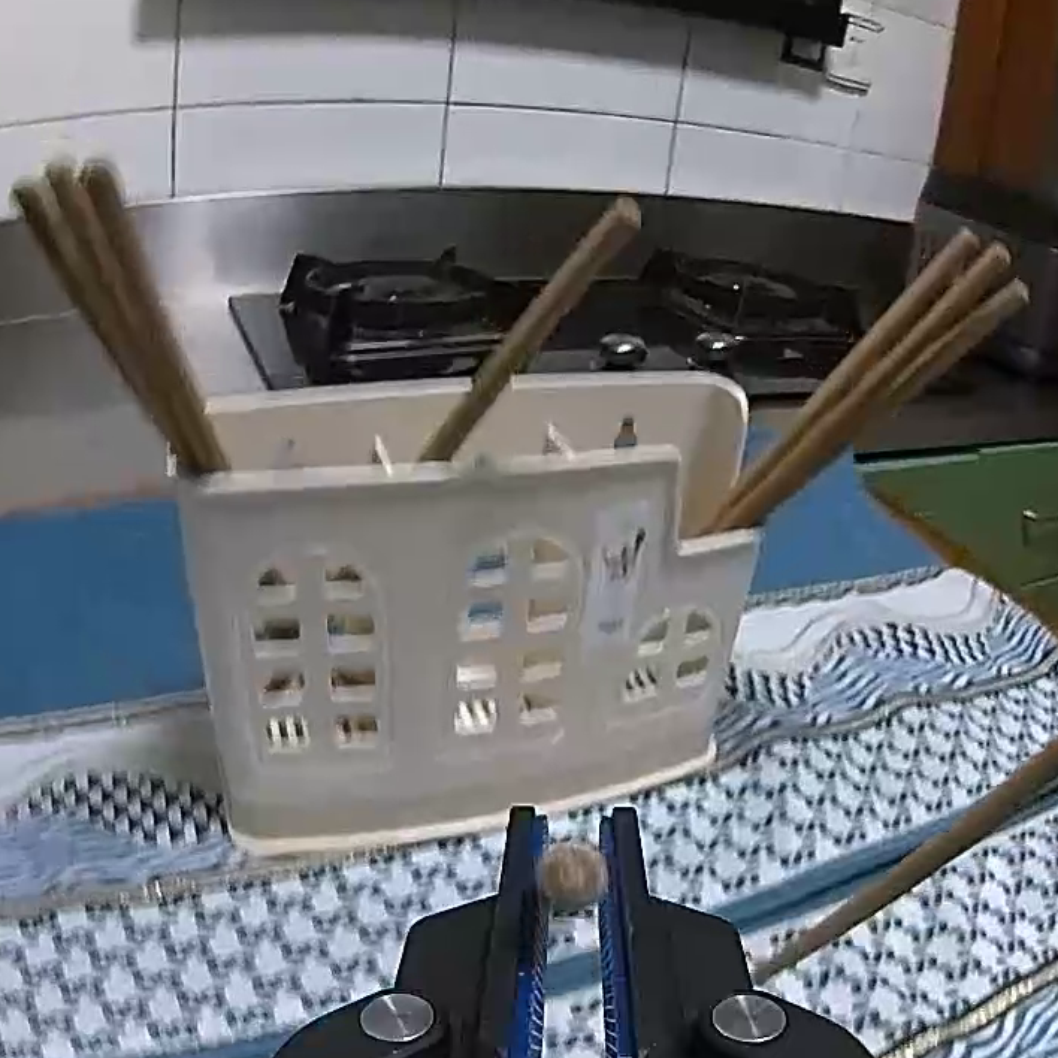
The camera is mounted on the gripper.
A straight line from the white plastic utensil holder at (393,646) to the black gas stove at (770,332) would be 830 mm long.
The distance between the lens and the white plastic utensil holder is 272 mm.
